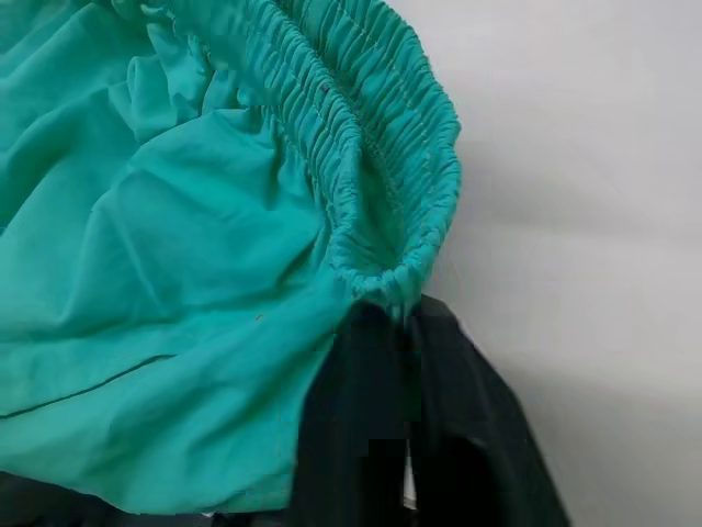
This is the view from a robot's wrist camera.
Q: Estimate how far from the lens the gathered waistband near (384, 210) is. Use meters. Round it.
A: That's 0.11 meters.
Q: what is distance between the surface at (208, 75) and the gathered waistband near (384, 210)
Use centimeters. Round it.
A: Roughly 9 centimeters.
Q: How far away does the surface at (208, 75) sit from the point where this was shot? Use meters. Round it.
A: It's about 0.16 meters away.
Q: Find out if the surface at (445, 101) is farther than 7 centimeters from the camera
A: yes
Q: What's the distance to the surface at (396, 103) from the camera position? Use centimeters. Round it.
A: It's roughly 11 centimeters from the lens.
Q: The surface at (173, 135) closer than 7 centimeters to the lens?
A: no
